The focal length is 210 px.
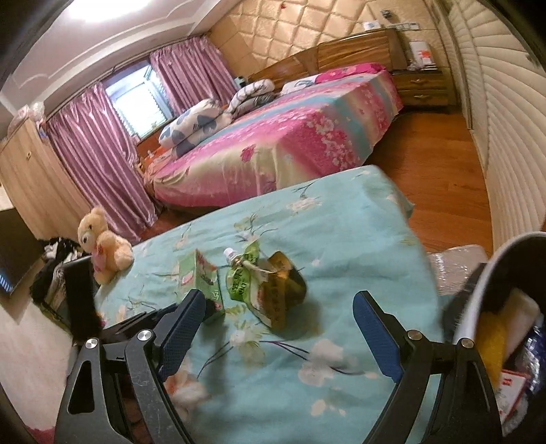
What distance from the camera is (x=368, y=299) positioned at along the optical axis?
101mm

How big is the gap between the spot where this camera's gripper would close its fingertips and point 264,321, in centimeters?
7.4

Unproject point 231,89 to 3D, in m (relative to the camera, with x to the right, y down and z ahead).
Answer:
(-0.719, -2.269, 2.651)

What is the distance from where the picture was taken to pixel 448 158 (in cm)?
88.9

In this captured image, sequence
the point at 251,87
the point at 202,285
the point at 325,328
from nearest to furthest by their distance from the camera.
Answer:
the point at 325,328 → the point at 202,285 → the point at 251,87

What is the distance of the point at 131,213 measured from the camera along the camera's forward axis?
2.130m

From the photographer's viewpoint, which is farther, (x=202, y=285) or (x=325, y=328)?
(x=202, y=285)

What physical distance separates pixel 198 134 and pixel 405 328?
1870 mm

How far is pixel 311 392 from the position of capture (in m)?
0.128

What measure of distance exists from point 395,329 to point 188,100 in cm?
316.7

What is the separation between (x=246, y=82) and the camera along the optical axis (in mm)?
2572

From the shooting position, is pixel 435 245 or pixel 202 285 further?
pixel 435 245

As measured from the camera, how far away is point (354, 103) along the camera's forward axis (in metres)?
0.887

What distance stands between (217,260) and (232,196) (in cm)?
56.8

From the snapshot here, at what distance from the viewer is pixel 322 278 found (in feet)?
0.662

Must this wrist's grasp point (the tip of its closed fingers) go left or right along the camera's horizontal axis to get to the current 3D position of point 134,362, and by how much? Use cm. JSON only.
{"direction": "left", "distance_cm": 5.2}

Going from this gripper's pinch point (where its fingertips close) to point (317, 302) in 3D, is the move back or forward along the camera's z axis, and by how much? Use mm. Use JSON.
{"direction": "forward", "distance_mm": 56}

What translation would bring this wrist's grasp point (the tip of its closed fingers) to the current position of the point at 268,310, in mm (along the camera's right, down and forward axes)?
(-9, 26, 44)

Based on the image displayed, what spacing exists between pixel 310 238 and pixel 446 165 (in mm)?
1173

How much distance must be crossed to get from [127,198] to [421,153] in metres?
2.914

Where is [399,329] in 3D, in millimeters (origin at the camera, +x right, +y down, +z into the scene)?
(53, 40, 75)

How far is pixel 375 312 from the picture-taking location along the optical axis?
90 millimetres

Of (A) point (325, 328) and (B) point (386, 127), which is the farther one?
(B) point (386, 127)

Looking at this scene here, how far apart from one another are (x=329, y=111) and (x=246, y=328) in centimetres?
87.1

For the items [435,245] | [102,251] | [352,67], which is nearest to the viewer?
[102,251]

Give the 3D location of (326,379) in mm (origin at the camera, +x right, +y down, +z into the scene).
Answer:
(36, 108, 132)

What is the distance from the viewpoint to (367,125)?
929 mm
